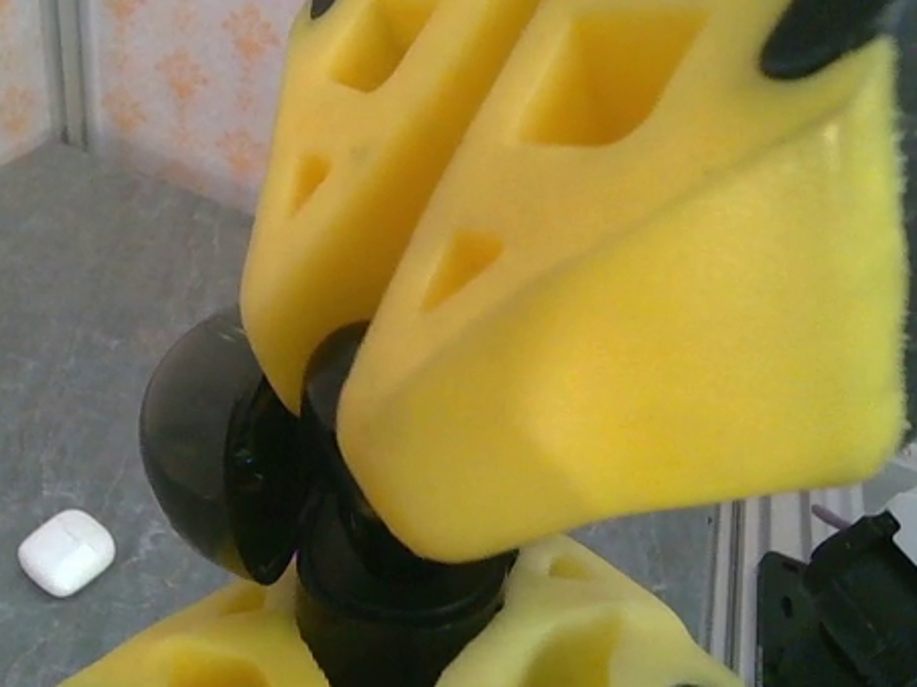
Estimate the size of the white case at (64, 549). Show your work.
Physical span ≈ 4.3 cm
Edges: (43, 524), (90, 581)
Span in pixels = sqrt((90 - 43)^2 + (581 - 524)^2) = 74 px
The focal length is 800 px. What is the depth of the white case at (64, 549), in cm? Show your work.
Depth = focal length * physical span / span in pixels = 800 * 4.3 / 74 = 46.5 cm
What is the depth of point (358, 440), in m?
0.051
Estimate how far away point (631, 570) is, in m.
0.527
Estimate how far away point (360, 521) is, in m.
0.071
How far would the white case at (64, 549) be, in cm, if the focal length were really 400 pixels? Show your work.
Depth = focal length * physical span / span in pixels = 400 * 4.3 / 74 = 23.2 cm
